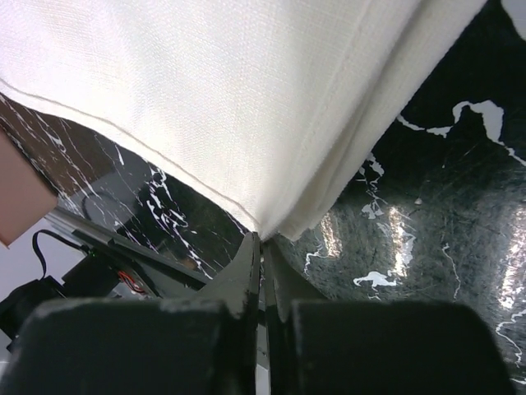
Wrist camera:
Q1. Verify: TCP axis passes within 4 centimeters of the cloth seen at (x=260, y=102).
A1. No

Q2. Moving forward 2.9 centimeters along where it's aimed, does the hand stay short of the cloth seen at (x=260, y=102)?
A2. No

